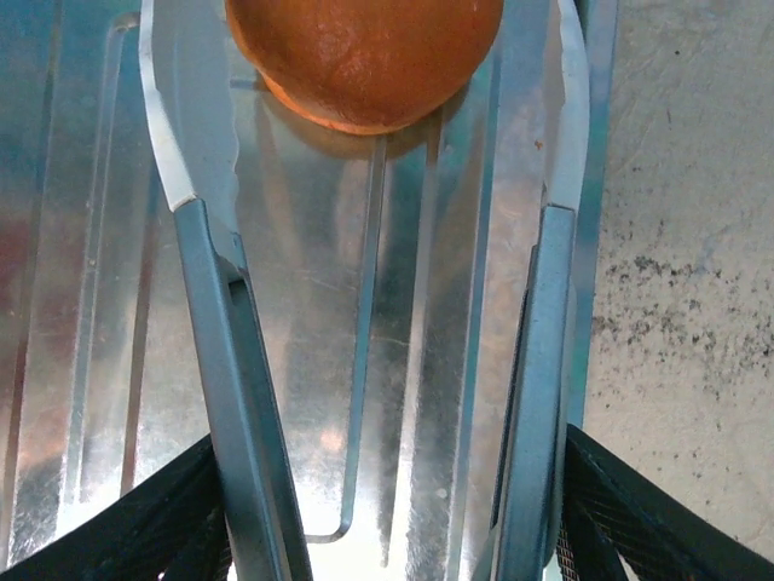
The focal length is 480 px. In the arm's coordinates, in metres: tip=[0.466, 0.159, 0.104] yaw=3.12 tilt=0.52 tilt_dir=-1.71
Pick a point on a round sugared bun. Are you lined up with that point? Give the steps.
Round sugared bun: at (360, 67)
Spot straight below the gripper: (380, 379)
Offset right in the picture ≈ -0.006 m
Offset up in the picture ≈ 0.104 m
Picture right, in the arm's axes = (cos(yaw), sin(yaw)) = (cos(3.12), sin(3.12)) = (-1.000, 0.022)
Picture up, in the arm's axes = (-sin(yaw), cos(yaw)) = (-0.022, -1.000)
Move = offset right * picture right + offset up * picture up = -0.006 * (-1.000, 0.022) + 0.104 * (-0.022, -1.000) = (0.004, -0.104) m
New position = tip + move = (0.466, 0.159) + (0.004, -0.104) = (0.470, 0.055) m
Length of the move = sqrt(0.004^2 + (-0.104)^2) = 0.104 m
Lined up (within 0.02 m)? 0.104 >= 0.02, so no
